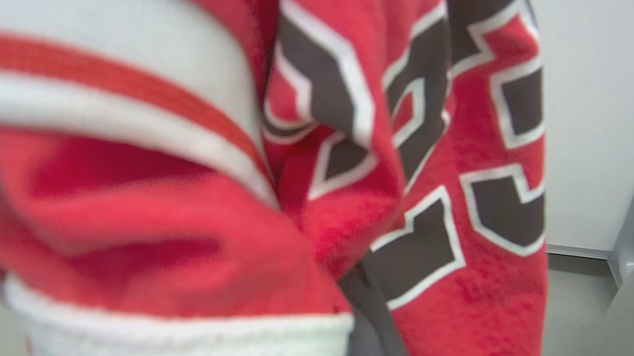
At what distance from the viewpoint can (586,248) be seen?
672 mm

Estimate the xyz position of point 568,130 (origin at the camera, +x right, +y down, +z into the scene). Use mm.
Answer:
(383, -72, 583)

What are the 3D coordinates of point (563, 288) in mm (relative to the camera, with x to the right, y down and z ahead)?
(463, 207, 695)

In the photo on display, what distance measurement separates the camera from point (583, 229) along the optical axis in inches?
25.79

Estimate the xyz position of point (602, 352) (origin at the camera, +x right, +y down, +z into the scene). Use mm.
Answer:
(331, 201, 417)

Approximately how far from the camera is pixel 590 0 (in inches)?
19.54

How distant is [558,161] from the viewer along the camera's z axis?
2.007 ft

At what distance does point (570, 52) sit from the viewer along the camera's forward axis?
533 mm

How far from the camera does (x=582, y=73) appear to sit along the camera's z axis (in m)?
0.540

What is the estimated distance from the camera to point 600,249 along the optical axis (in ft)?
2.178

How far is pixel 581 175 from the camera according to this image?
0.610m

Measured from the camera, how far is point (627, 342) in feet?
1.188
